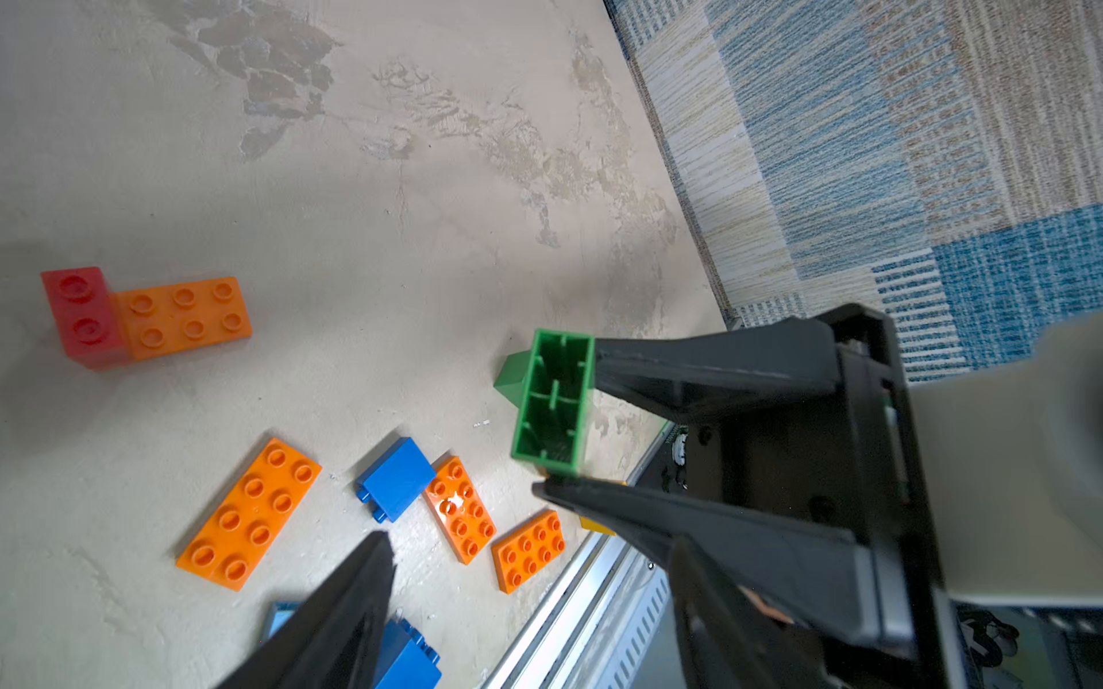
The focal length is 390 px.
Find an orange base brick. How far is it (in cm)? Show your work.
Position in the image: (454, 500)
Endpoints: (437, 470), (481, 550)
Size in the image = sqrt((481 - 437)^2 + (550 - 470)^2) = 91 px
Real size ≈ 6.2 cm
Distance from the camera = focal length * real size / size in the image = 390 * 6.2 / 91 = 26.6 cm
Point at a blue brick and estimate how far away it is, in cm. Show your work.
Position in the image: (400, 475)
Endpoints: (375, 460), (413, 500)
Size in the image = sqrt((413 - 375)^2 + (500 - 460)^2) = 55 px
Real size ≈ 3.4 cm
Distance from the camera = focal length * real size / size in the image = 390 * 3.4 / 55 = 24.1 cm
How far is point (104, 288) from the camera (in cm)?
15.5
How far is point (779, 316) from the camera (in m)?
0.617
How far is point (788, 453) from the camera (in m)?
0.123
